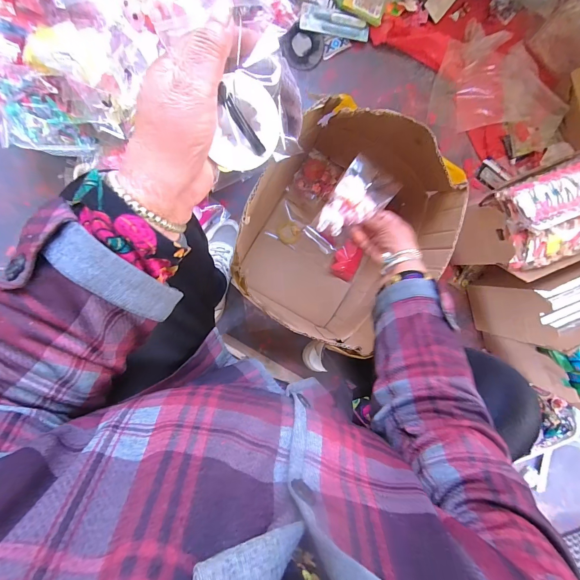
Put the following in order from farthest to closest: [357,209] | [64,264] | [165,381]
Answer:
1. [357,209]
2. [165,381]
3. [64,264]

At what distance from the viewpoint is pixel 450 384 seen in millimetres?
306

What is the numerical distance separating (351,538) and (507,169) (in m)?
0.959

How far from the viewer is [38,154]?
66.1cm

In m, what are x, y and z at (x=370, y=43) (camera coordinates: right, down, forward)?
(0.191, -0.584, 0.727)

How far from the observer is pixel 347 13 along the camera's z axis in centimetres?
69.4

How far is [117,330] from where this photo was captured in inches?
9.07

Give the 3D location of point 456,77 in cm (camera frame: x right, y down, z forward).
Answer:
(40.2, -51.4, 74.1)

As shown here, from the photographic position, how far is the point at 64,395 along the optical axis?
0.223 m

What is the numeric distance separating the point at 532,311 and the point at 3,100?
3.394ft

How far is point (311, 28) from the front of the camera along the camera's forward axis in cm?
70.2

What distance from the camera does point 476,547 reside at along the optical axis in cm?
17.7

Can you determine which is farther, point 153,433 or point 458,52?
point 458,52

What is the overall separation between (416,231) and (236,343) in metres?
0.472

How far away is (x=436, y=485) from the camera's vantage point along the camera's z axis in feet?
0.743

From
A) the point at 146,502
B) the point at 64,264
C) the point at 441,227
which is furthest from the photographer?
the point at 441,227

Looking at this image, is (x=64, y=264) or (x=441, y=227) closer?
(x=64, y=264)

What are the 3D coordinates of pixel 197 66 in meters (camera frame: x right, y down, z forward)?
(-0.055, -0.132, 0.182)

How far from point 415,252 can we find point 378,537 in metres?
0.355

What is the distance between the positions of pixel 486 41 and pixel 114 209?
3.111 ft

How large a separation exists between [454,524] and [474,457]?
62 mm

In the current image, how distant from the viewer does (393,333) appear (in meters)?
0.372

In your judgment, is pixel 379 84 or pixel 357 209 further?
pixel 379 84
